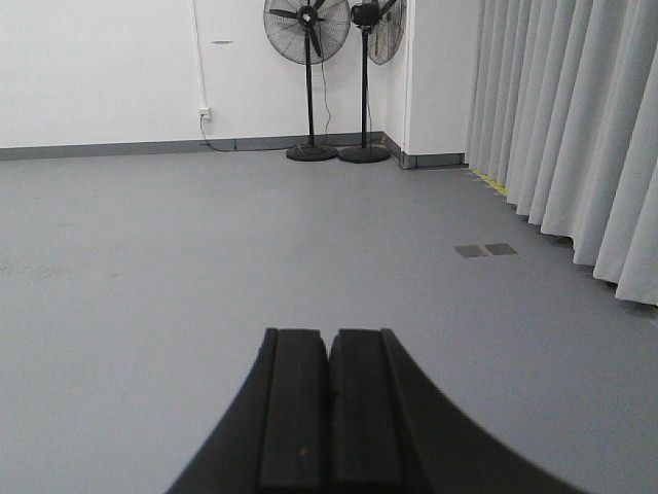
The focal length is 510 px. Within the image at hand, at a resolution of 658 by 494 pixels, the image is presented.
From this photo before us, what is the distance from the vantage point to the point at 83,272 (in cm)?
219.6

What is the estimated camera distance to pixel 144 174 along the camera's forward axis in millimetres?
3478

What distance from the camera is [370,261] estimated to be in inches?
87.16

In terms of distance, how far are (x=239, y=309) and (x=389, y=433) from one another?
72.72 inches

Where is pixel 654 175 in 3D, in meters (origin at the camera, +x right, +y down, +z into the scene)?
(1.027, -0.172, 1.611)

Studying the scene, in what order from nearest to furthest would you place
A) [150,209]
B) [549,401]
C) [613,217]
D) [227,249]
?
[549,401]
[613,217]
[227,249]
[150,209]

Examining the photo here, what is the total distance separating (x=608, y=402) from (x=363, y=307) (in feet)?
2.678

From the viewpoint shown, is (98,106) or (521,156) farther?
(98,106)

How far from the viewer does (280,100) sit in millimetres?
3894

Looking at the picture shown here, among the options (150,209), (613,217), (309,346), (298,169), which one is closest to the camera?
(309,346)

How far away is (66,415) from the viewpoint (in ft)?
4.650

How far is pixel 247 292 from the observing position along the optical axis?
2.001m

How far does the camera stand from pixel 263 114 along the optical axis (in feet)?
12.882

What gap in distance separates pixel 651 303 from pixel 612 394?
0.492 m

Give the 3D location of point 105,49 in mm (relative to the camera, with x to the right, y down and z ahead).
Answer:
(-1582, -1286, 3656)

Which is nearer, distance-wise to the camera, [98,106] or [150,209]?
[150,209]

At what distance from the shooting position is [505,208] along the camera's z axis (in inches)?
108.04

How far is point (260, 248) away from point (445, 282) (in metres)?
0.861

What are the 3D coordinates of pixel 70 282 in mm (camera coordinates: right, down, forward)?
(-1058, 215, 2112)

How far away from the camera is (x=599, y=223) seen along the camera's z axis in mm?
1962

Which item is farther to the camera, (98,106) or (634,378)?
(98,106)

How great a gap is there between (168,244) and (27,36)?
7.388ft

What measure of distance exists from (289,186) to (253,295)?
131.6 centimetres
